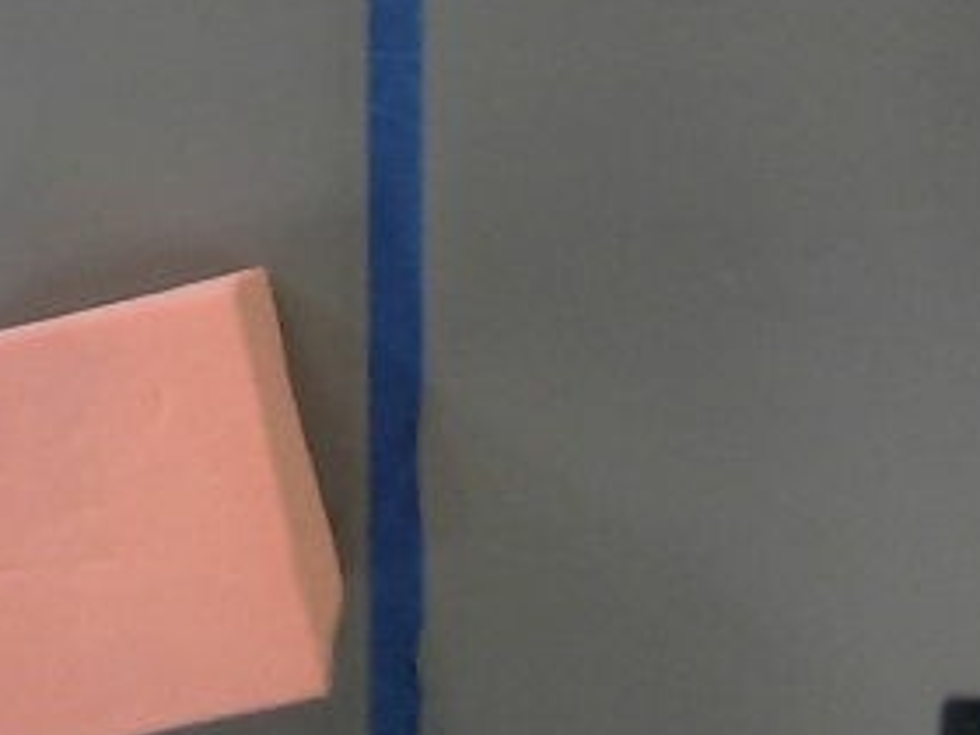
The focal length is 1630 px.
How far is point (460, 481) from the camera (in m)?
0.290
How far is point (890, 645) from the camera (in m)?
0.288
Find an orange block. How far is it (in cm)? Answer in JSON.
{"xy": [82, 495], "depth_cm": 23.1}
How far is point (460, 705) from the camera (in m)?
0.290
